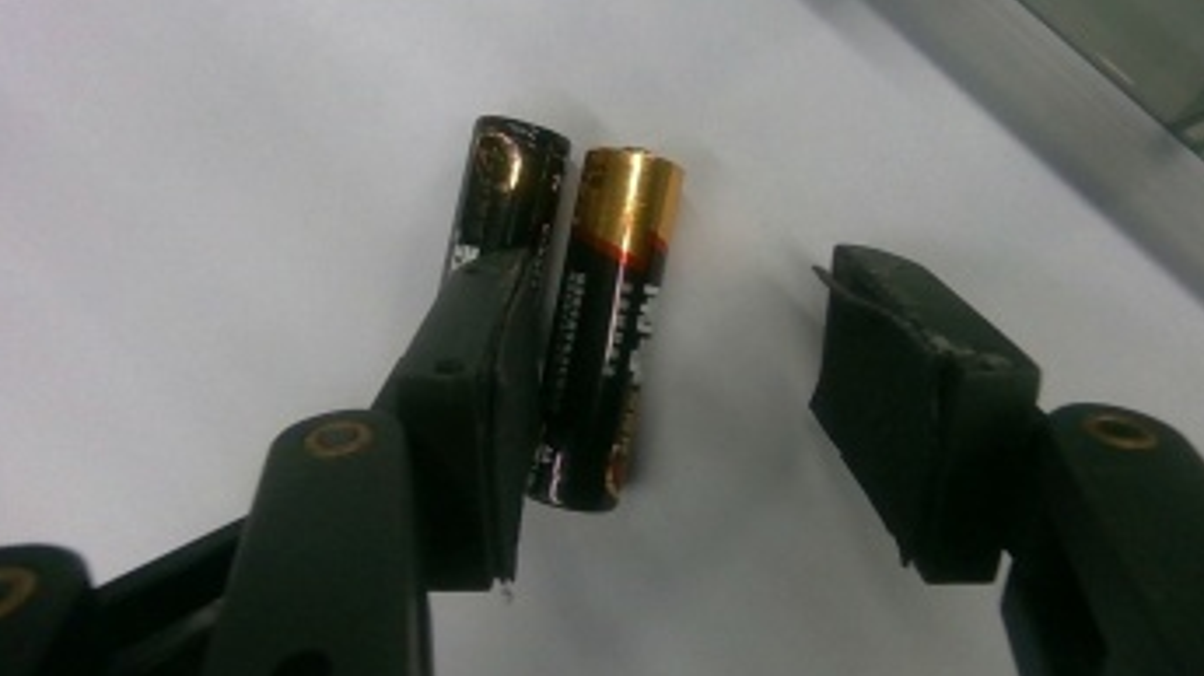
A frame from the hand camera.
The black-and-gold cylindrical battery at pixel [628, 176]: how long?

approximately 4.7 cm

